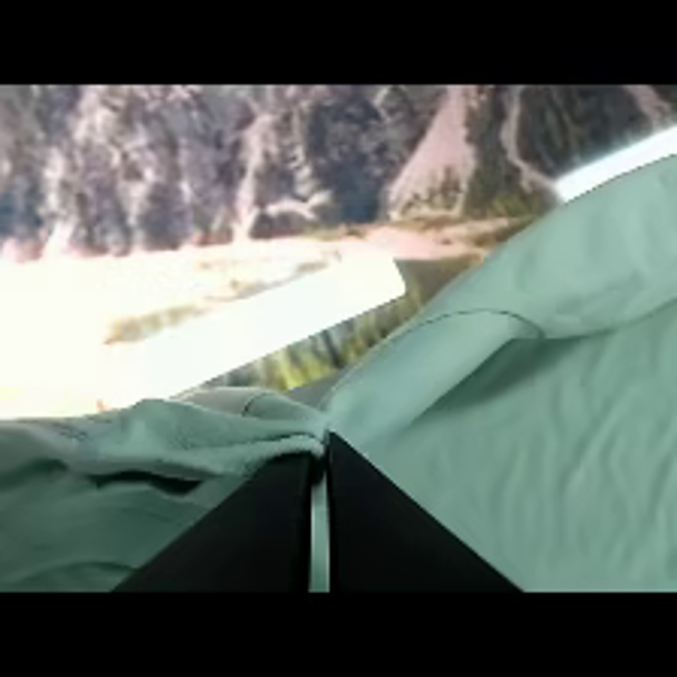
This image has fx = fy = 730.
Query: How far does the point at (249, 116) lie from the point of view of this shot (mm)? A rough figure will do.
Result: 425 mm
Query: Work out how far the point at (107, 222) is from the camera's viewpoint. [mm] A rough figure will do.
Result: 381 mm
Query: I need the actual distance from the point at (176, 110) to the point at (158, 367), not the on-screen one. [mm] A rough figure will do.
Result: 149 mm
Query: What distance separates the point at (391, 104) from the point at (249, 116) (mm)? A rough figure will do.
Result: 98 mm
